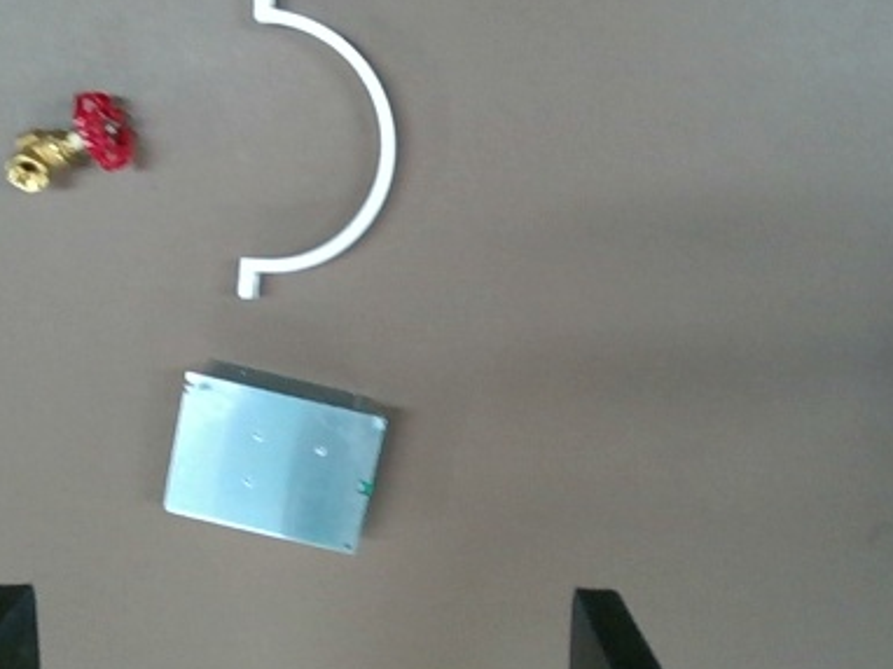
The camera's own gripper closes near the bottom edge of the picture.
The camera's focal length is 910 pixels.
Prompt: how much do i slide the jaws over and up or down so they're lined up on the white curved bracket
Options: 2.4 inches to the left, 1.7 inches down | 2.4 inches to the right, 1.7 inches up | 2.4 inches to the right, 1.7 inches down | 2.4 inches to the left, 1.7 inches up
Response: 2.4 inches to the left, 1.7 inches up

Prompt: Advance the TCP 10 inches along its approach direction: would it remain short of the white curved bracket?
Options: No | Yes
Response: Yes

